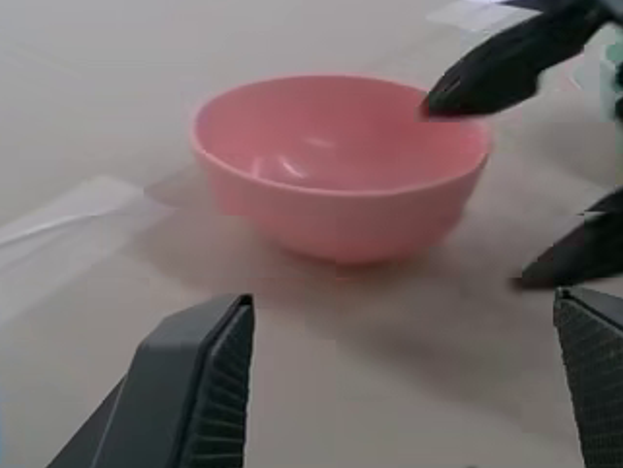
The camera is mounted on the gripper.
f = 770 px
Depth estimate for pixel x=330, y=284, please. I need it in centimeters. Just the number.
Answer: 33.0
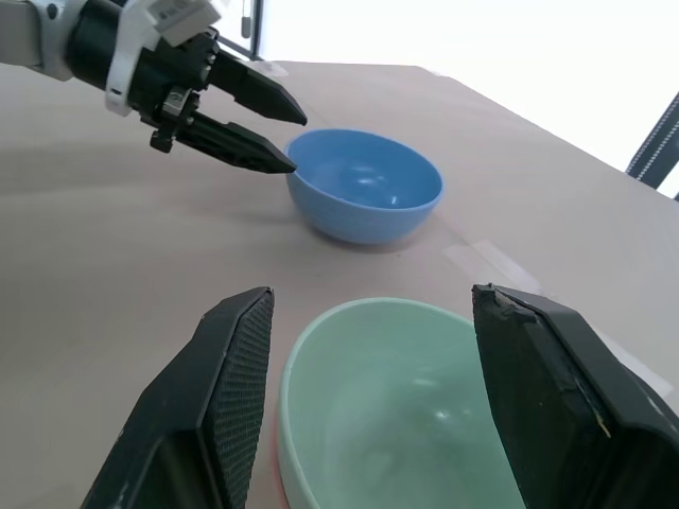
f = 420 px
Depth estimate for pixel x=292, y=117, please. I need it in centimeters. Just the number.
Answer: 32.6
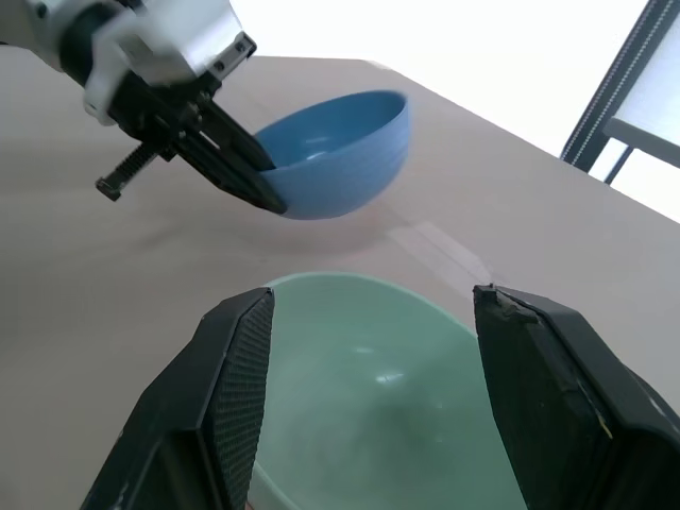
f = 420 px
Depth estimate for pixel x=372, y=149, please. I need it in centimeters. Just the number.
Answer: 24.8
